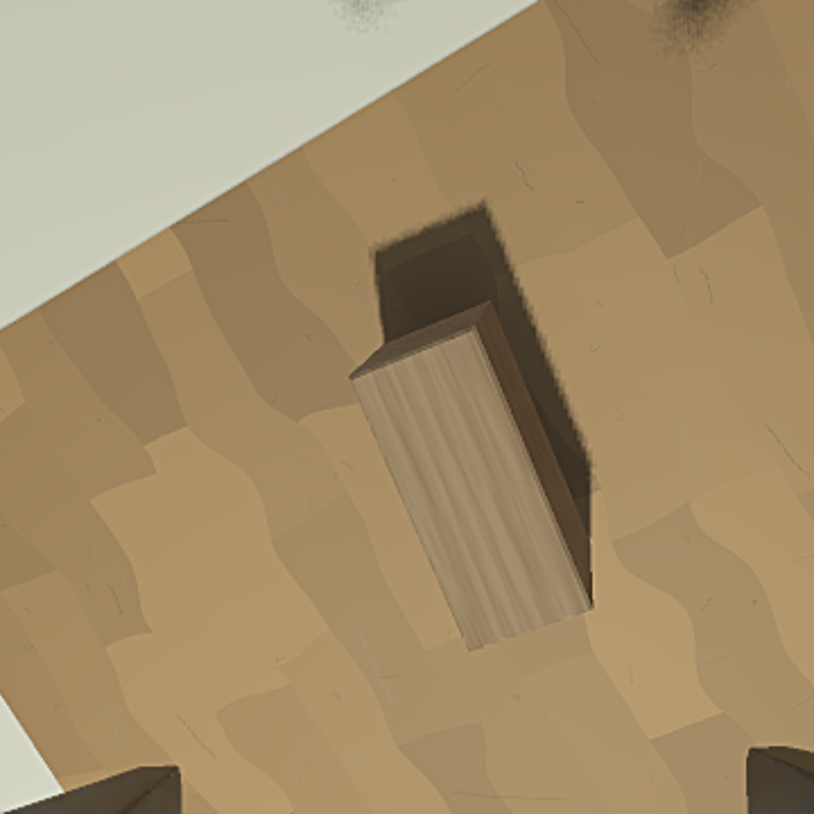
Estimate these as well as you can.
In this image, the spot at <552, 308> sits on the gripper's right.
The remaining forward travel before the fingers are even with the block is 0.152 meters.
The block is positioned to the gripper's right.
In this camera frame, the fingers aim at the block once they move up.
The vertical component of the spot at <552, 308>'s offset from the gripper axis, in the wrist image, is 0.082 meters up.
